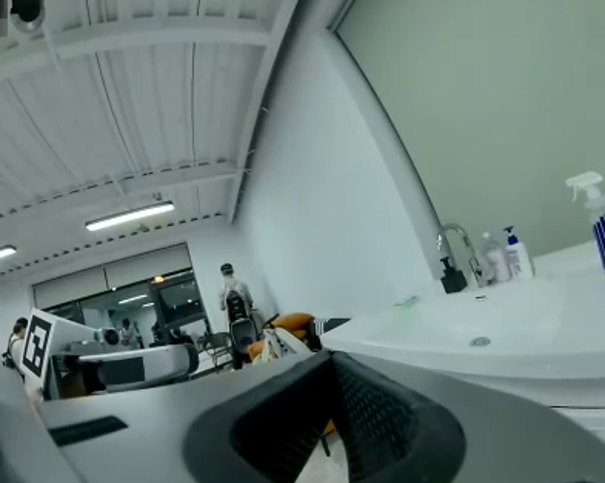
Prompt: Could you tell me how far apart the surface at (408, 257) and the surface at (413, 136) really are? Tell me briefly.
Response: Approximately 613 mm.

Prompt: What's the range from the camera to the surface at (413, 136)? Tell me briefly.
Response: The camera is 1014 mm from the surface at (413, 136).

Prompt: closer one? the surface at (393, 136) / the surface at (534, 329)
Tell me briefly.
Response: The surface at (534, 329) is closer.

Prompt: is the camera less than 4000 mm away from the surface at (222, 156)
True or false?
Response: true

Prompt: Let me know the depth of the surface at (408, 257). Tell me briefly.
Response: Maybe 1023 mm.

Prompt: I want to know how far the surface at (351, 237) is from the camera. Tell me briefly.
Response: The camera is 1413 mm from the surface at (351, 237).

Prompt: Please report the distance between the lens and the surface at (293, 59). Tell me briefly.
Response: 1505 mm, roughly.

